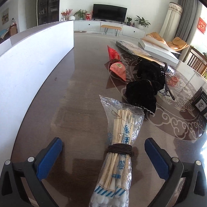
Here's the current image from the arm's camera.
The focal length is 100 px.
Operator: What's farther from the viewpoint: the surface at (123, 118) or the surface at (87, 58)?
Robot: the surface at (87, 58)
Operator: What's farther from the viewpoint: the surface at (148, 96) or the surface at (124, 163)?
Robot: the surface at (148, 96)
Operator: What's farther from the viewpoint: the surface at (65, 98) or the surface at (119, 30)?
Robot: the surface at (119, 30)
